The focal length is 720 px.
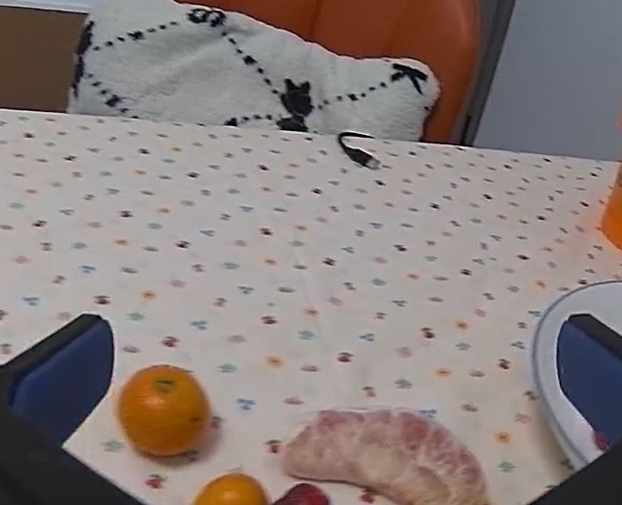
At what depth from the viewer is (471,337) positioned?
1.301 ft

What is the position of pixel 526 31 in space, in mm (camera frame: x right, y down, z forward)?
(566, -571, 1742)

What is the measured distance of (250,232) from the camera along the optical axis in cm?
44.4

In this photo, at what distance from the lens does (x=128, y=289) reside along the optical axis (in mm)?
377

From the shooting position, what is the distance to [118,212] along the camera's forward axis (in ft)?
1.432

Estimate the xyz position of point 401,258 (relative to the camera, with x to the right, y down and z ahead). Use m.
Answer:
(0.057, 0.004, 0.454)

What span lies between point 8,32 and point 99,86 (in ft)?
2.711

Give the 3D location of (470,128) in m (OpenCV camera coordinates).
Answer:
(0.461, -0.354, 2.006)

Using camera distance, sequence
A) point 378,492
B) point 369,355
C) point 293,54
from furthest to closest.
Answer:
point 293,54 > point 369,355 > point 378,492

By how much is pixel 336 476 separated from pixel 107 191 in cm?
25.3

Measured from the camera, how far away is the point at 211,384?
0.332 metres

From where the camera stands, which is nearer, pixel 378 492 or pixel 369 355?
pixel 378 492

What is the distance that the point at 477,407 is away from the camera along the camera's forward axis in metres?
0.348

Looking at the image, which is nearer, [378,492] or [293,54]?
[378,492]

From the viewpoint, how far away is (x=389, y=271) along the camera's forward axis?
440 mm

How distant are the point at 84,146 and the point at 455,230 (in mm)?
272

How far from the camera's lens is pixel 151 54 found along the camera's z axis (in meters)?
0.854

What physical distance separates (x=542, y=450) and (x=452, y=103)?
0.655 m

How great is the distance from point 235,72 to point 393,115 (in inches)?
8.08

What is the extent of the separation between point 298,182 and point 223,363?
19.9cm

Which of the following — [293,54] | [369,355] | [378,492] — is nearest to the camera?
[378,492]

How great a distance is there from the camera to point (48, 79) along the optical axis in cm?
157.0
